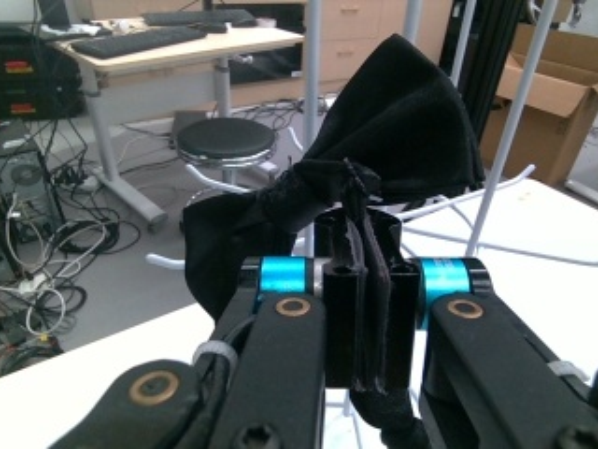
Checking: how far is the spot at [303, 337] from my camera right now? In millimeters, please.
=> The spot at [303, 337] sits about 65 millimeters away.
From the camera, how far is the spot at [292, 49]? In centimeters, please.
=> Maybe 279.5 centimeters.
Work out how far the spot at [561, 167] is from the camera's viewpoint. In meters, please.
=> Around 1.966 meters.
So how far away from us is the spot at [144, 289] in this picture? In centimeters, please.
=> Somewhere near 136.6 centimeters.
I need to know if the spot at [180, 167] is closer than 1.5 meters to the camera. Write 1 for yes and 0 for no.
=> 0
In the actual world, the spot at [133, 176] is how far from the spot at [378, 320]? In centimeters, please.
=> About 202.4 centimeters.
